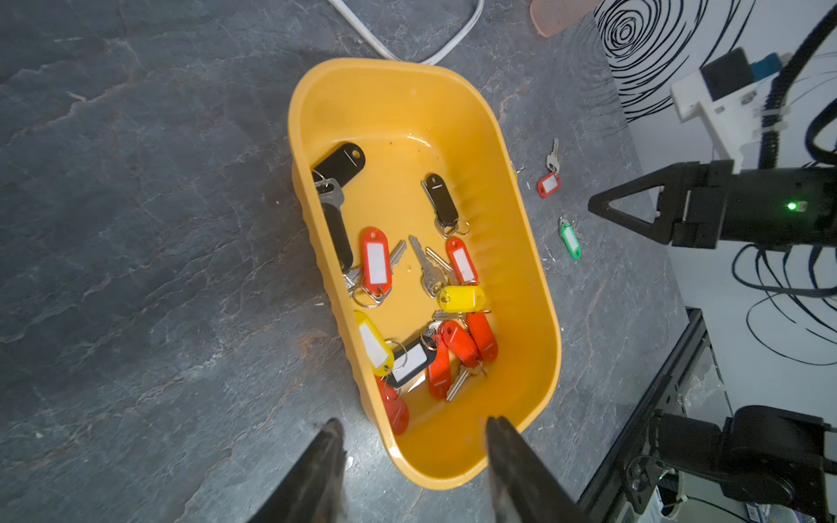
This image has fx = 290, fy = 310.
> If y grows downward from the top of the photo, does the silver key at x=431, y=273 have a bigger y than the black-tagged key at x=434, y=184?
yes
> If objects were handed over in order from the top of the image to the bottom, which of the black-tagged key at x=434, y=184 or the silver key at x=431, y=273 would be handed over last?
the silver key
